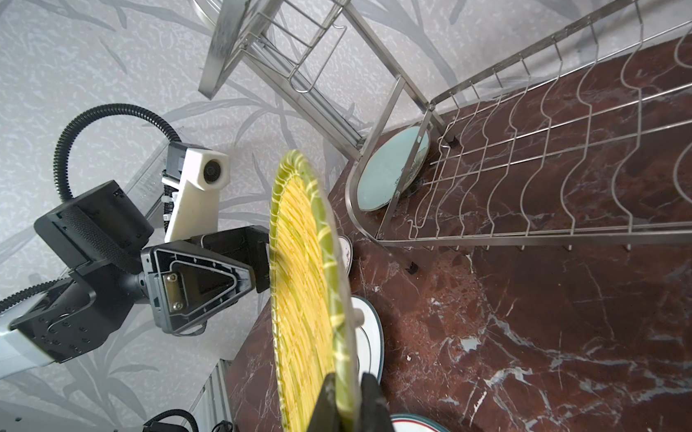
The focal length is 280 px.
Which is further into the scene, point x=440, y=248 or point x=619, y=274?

point x=440, y=248

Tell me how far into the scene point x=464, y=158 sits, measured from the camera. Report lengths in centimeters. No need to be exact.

About 45 centimeters.

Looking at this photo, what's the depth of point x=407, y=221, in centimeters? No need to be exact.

About 48 centimeters.

